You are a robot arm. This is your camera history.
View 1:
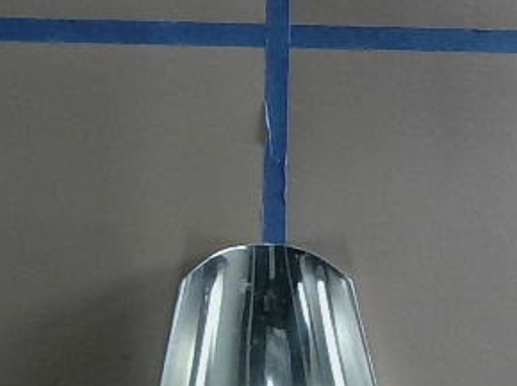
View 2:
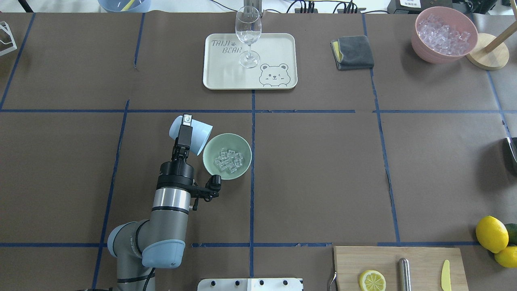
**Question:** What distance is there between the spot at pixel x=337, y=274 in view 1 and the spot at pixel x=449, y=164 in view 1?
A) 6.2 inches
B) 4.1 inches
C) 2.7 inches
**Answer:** C

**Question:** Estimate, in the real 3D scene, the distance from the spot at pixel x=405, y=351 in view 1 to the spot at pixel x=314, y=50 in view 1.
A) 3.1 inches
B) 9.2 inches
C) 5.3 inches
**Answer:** C

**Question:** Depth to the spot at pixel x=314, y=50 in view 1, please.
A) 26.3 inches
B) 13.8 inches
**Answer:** B

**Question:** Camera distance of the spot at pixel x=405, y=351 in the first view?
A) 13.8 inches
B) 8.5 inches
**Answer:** A

